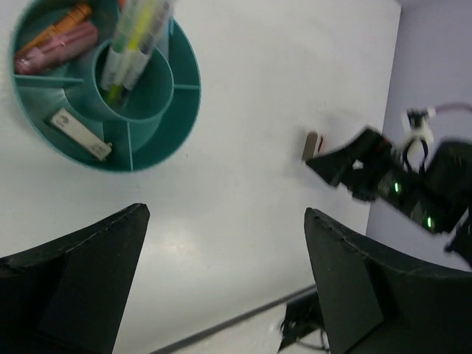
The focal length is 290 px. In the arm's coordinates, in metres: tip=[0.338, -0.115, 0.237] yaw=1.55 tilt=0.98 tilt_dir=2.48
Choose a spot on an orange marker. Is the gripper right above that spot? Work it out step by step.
Orange marker: pixel (81, 12)
Spot straight below the gripper: (93, 170)
Gap right in the image ~ -0.017 m
Gap up in the image ~ 0.141 m
Image right, in the arm's axes = (cos(yaw), sin(yaw)) = (cos(1.55), sin(1.55)) = (0.021, 1.000)
Image up, in the arm's axes = (-sin(yaw), cos(yaw)) = (-1.000, 0.021)
Move = gap right * image right + gap up * image up = -0.017 * (0.021, 1.000) + 0.141 * (-1.000, 0.021) = (-0.141, -0.014) m
Goal = tip + move = (0.338, -0.115) + (-0.141, -0.014) = (0.197, -0.129) m
Distance to move = sqrt((-0.141)**2 + (-0.014)**2) = 0.142 m
Lined up (within 0.02 m)? 0.142 >= 0.02, so no
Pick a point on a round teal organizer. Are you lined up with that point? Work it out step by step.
Round teal organizer: pixel (146, 132)
Spot straight below the gripper: (93, 170)
Gap right in the image ~ 0.050 m
Gap up in the image ~ 0.041 m
Image right, in the arm's axes = (cos(yaw), sin(yaw)) = (cos(1.55), sin(1.55)) = (0.021, 1.000)
Image up, in the arm's axes = (-sin(yaw), cos(yaw)) = (-1.000, 0.021)
Move = gap right * image right + gap up * image up = 0.050 * (0.021, 1.000) + 0.041 * (-1.000, 0.021) = (-0.040, 0.051) m
Goal = tip + move = (0.338, -0.115) + (-0.040, 0.051) = (0.298, -0.064) m
Distance to move = sqrt((-0.040)**2 + 0.051**2) = 0.065 m
Lined up (within 0.02 m)? 0.065 >= 0.02, so no
